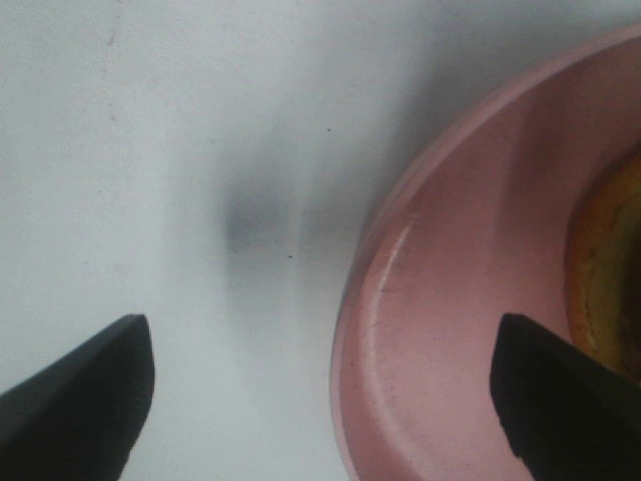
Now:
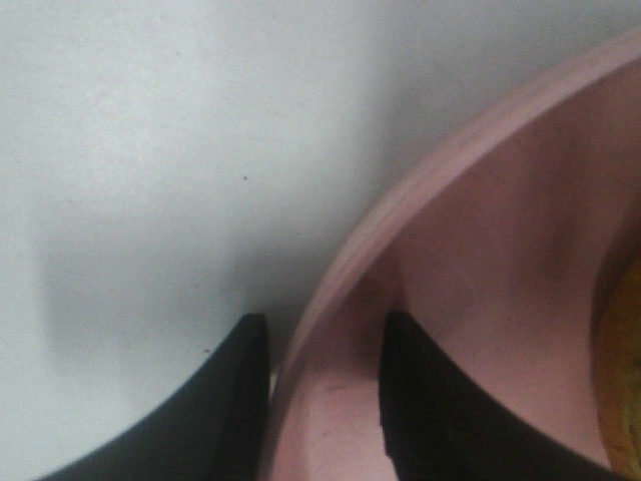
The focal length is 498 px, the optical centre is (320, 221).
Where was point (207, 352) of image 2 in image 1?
[290, 257]
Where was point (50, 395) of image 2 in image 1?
[178, 281]
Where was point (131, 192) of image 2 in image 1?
[251, 135]
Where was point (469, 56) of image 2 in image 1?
[487, 52]
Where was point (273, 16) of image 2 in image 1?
[358, 19]
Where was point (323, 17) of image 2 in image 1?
[390, 21]
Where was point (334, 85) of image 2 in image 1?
[394, 67]
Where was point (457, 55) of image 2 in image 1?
[479, 51]
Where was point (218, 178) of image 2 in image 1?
[310, 129]
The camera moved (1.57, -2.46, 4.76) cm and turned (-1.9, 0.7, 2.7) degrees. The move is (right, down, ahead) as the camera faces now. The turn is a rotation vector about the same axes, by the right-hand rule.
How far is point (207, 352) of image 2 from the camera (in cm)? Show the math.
Match in image 1: (290, 257)
Lens distortion: small
Corrected for the turn = (290, 257) rotated by (1.9, -0.7, -2.7) degrees = (285, 242)
Parallax in y = 242 - 352 = -110 px
Pixels from centre = 242 - 221 = 21 px
Depth = (focal length * move down - pixels from centre * move ahead) / parallax = (498 * (-2.46) - 21 * 4.76) / (-110) = (-1225.08 - 99.96) / (-110) = -1325.04 / (-110) = 12.0 cm
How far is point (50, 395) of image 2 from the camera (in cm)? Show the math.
Match in image 1: (178, 281)
Lens distortion: small
Corrected for the turn = (178, 281) rotated by (1.9, -0.7, -2.7) degrees = (175, 271)
Parallax in x = 175 - 50 = 125 px
Pixels from centre = 175 - 320 = -145 px
Depth = (focal length * move right - pixels from centre * move ahead) / parallax = (498 * 1.57 - (-145) * 4.76) / 125 = (781.86 - (-690.2)) / 125 = 1472.06 / 125 = 11.8 cm
